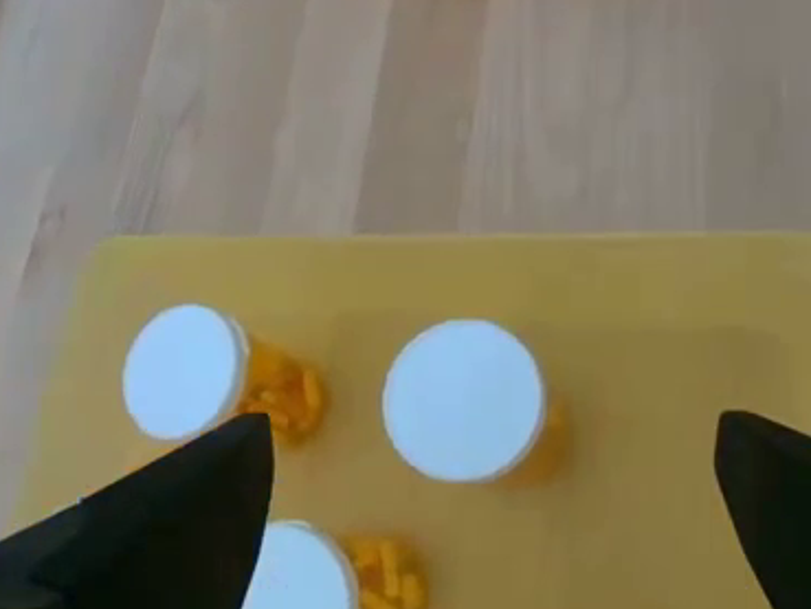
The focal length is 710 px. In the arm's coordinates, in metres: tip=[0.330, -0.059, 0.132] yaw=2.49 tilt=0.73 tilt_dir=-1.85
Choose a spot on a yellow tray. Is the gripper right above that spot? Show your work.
Yellow tray: pixel (680, 328)
Spot straight below the gripper: (598, 508)
Offset right in the picture ≈ 0.032 m
Offset up in the picture ≈ 0.058 m
Picture right, in the arm's axes = (cos(yaw), sin(yaw)) = (cos(2.49), sin(2.49)) = (-0.795, 0.606)
Picture up, in the arm's axes = (-sin(yaw), cos(yaw)) = (-0.606, -0.795)
Move = offset right × picture right + offset up × picture up = 0.032 × (-0.795, 0.606) + 0.058 × (-0.606, -0.795) = (-0.061, -0.027) m
New position = tip + move = (0.330, -0.059) + (-0.061, -0.027) = (0.269, -0.086) m
Length of the move = √((-0.061)² + (-0.027)²) = 0.067 m
Lined up (within 0.02 m)? 0.067 ≥ 0.02, so no
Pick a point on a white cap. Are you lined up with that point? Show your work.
White cap: pixel (464, 390)
Spot straight below the gripper: (598, 508)
Offset right in the picture ≈ -0.026 m
Offset up in the picture ≈ 0.027 m
Picture right, in the arm's axes = (cos(yaw), sin(yaw)) = (cos(2.49), sin(2.49)) = (-0.795, 0.606)
Picture up, in the arm's axes = (-sin(yaw), cos(yaw)) = (-0.606, -0.795)
Move = offset right × picture right + offset up × picture up = -0.026 × (-0.795, 0.606) + 0.027 × (-0.606, -0.795) = (0.004, -0.037) m
New position = tip + move = (0.330, -0.059) + (0.004, -0.037) = (0.334, -0.096) m
Length of the move = √(0.004² + (-0.037)²) = 0.037 m
Lined up (within 0.02 m)? 0.037 ≥ 0.02, so no
